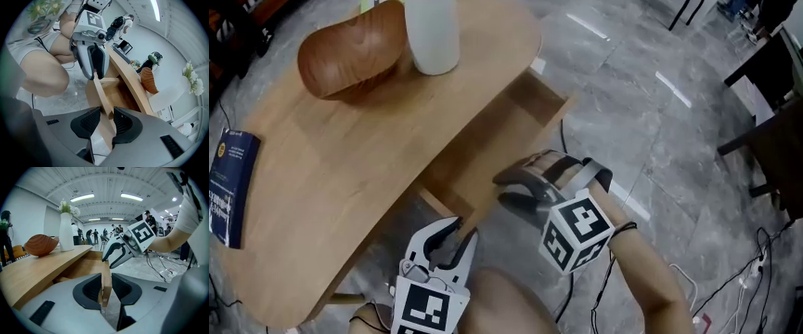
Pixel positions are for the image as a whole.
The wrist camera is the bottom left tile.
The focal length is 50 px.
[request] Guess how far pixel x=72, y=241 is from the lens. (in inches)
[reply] Roughly 10.8 in.
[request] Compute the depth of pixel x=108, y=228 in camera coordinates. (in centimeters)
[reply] Close to 470.4 cm.
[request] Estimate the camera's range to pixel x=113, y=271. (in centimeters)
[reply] It's roughly 73.9 cm from the lens.
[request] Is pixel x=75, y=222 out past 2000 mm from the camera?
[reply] yep
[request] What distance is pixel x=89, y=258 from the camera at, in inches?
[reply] I'd say 16.0 in.
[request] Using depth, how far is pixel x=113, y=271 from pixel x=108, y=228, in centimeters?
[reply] They're about 471.5 cm apart.
